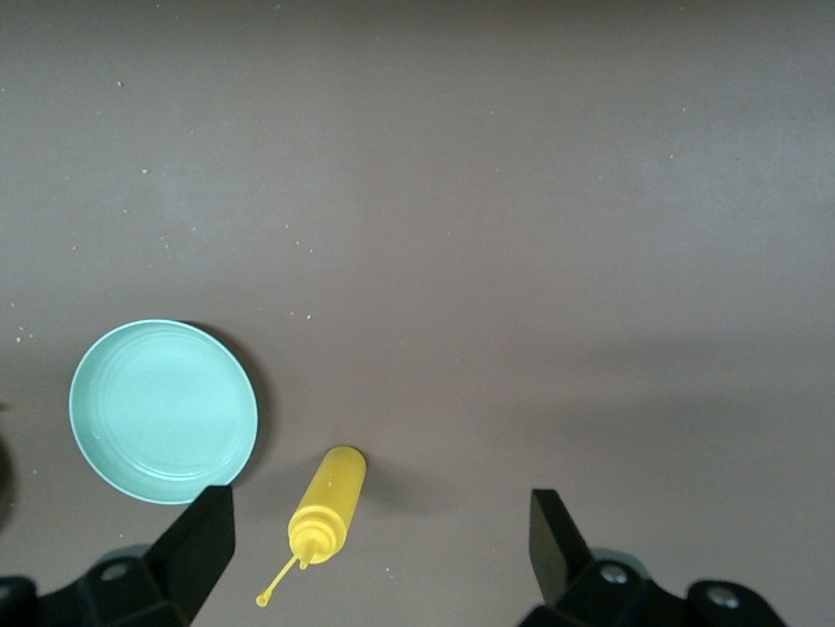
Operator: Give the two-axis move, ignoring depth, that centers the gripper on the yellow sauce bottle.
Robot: left: 67 mm, down: 133 mm
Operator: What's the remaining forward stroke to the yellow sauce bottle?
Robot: roughly 225 mm
